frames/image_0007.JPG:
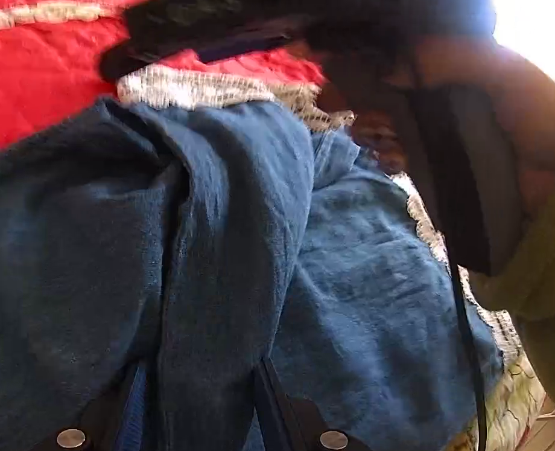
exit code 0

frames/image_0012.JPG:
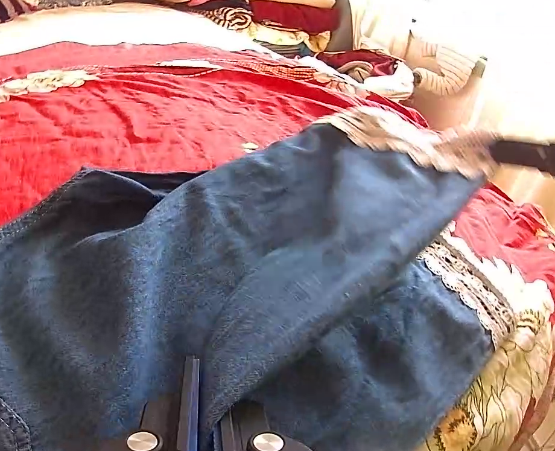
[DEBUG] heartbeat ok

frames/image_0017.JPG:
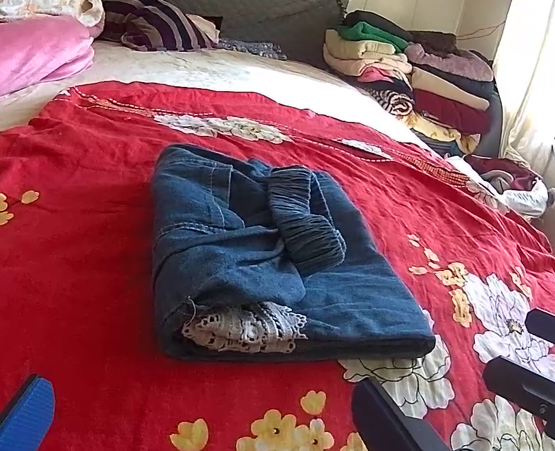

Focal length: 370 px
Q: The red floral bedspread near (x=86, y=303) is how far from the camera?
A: 19.8 cm.
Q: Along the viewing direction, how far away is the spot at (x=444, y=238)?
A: About 45.1 cm.
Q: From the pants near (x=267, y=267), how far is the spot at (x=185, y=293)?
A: Approximately 5.2 cm.
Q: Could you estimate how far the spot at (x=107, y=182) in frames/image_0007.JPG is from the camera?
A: Close to 13.6 cm.
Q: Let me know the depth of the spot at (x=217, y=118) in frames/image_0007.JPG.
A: 18.4 cm.
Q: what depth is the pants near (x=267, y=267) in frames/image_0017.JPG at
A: 20.6 cm, roughly.
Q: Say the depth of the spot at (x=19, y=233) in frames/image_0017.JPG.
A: About 22.9 cm from the camera.
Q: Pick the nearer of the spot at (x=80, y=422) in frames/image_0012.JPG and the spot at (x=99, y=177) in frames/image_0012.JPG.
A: Closer: the spot at (x=80, y=422) in frames/image_0012.JPG
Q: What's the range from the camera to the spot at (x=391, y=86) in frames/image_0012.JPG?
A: That's 148.6 cm.
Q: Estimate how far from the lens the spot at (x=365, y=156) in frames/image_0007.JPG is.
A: The depth is 27.8 cm.
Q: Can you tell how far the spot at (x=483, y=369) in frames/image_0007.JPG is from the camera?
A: Looks like 18.7 cm.
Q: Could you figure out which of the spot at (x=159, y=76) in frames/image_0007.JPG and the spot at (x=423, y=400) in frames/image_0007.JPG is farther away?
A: The spot at (x=159, y=76) in frames/image_0007.JPG is the more distant one.
